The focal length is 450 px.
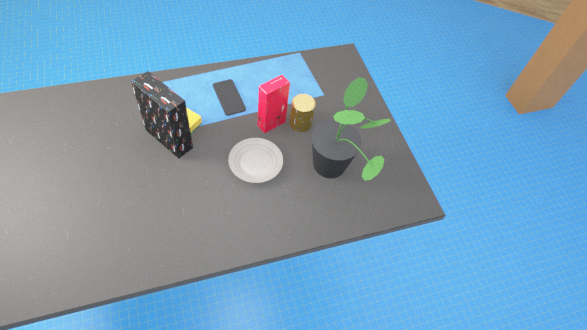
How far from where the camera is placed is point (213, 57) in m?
2.80

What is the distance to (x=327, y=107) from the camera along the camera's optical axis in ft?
4.98

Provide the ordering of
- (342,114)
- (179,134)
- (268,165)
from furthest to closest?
(268,165) > (179,134) > (342,114)

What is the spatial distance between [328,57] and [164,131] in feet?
2.28

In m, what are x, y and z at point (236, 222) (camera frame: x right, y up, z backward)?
(-0.159, -0.163, -1.250)

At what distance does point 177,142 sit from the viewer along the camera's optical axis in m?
1.29

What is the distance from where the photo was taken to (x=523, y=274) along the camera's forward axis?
2.15 metres

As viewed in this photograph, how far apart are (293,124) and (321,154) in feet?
0.74

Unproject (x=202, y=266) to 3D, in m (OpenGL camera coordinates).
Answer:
(-0.241, -0.266, -1.172)

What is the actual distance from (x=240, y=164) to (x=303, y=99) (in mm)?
278

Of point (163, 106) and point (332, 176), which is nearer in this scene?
point (163, 106)

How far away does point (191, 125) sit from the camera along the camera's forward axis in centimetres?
138.4

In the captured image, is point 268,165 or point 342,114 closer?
point 342,114

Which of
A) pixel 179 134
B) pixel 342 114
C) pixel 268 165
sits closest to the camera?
pixel 342 114

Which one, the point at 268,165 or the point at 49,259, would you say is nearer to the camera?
the point at 49,259

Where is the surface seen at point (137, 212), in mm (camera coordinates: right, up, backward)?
(-434, -132, -1241)

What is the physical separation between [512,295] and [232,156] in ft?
5.11

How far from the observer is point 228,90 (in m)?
1.51

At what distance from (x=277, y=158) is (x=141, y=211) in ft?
1.39

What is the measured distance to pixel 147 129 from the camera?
4.554 ft

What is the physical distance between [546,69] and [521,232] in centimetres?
92.7

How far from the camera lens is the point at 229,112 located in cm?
145.9

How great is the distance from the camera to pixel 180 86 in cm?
151.5
